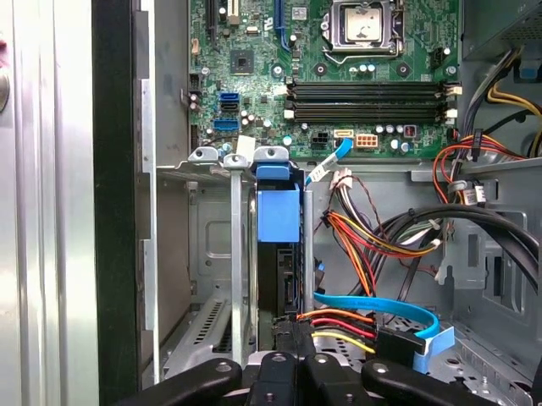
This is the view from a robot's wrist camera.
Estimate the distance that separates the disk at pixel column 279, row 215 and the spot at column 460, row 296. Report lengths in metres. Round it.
about 0.23 m
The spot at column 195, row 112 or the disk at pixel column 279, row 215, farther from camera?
the spot at column 195, row 112
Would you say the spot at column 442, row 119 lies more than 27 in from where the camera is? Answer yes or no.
no
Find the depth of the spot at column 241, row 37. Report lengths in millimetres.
about 309 mm
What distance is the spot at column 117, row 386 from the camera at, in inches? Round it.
about 6 in
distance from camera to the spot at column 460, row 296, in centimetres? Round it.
about 31 cm
